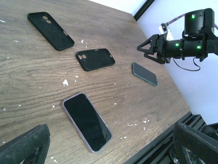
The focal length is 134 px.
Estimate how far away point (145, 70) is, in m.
0.62
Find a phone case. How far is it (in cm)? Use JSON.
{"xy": [69, 114], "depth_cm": 32.4}
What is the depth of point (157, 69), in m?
0.71
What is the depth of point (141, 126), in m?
0.45
